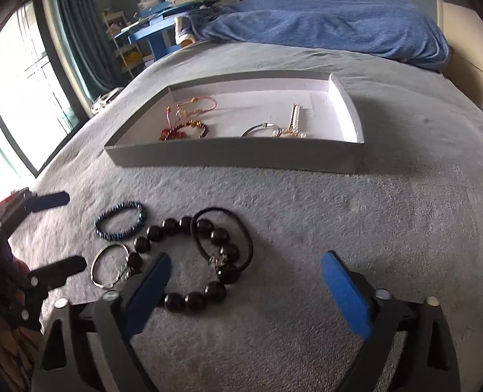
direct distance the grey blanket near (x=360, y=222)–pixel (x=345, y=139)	104 mm
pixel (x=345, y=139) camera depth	190 mm
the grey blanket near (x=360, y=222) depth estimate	131 mm
